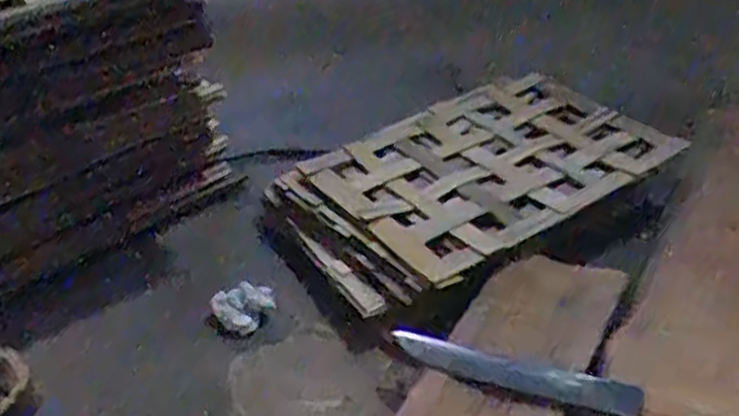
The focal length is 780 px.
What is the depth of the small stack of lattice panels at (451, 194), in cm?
81.8
